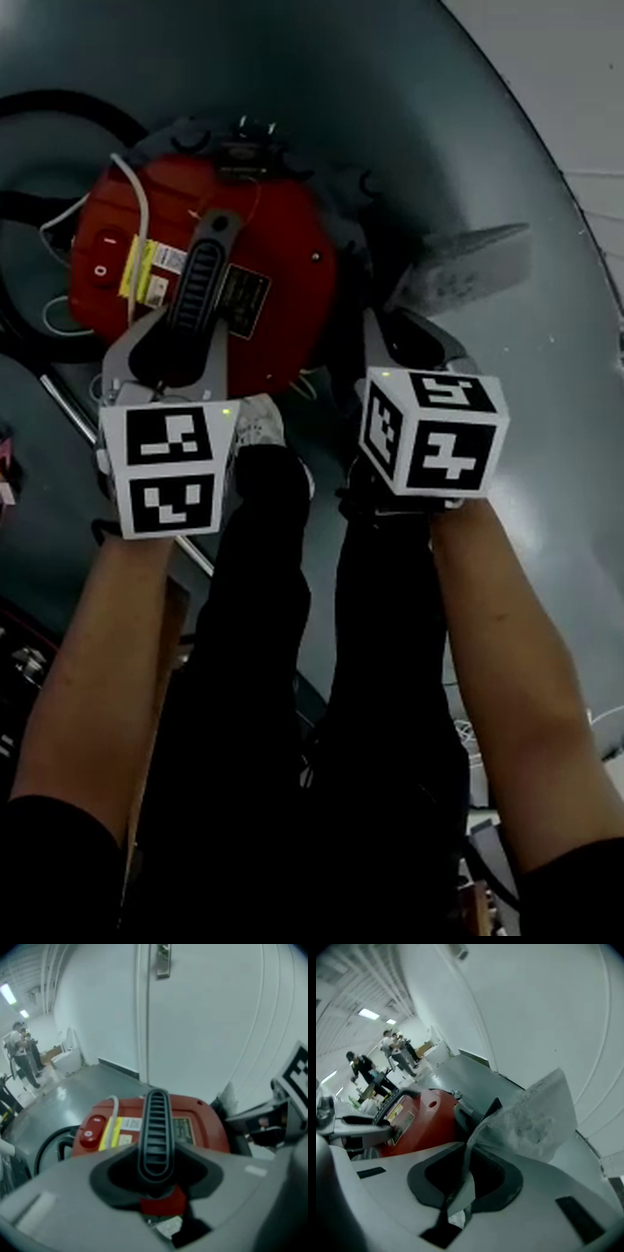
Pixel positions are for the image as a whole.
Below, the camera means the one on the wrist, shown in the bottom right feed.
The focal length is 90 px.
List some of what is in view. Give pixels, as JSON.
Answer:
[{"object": "dust bag", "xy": [534, 1119]}]

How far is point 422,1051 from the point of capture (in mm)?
2884

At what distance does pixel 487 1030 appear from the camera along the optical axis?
50.5 cm

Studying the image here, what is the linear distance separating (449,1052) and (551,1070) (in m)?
2.485

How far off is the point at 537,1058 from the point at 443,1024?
155.9 cm

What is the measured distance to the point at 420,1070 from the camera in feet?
9.353

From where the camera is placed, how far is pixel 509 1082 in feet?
2.083

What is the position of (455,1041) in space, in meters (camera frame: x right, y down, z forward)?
(-0.225, -0.899, 1.311)

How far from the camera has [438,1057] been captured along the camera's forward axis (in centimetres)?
222.8

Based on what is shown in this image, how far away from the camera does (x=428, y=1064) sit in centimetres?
282.3

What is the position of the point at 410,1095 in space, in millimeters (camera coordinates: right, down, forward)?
(-119, -6, 165)

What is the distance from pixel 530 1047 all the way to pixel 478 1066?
0.675 m

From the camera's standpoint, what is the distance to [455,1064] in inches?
48.95

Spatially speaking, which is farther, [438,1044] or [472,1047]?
[438,1044]

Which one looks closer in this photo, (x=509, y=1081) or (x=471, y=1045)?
(x=509, y=1081)

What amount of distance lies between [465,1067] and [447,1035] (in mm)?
984

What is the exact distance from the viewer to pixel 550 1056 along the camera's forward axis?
265mm

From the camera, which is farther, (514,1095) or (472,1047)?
(472,1047)
